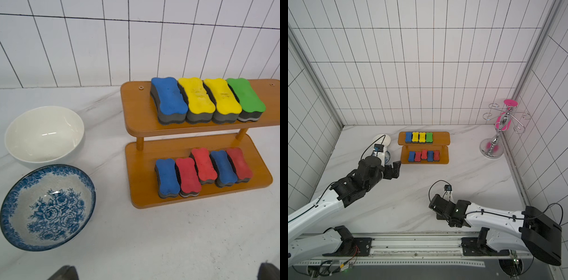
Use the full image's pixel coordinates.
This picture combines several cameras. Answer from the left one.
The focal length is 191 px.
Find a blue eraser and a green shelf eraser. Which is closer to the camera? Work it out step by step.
Blue eraser: pixel (167, 96), depth: about 24.9 cm
Green shelf eraser: pixel (245, 96), depth: about 27.6 cm
Compare the depths: 24.9 < 27.6
Closer to the camera: blue eraser
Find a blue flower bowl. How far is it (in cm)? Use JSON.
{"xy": [47, 207], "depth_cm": 30.1}
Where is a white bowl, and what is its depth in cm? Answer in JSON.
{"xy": [44, 137], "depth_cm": 35.8}
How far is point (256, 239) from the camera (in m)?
0.335
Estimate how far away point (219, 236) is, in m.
0.327
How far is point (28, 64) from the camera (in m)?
0.438
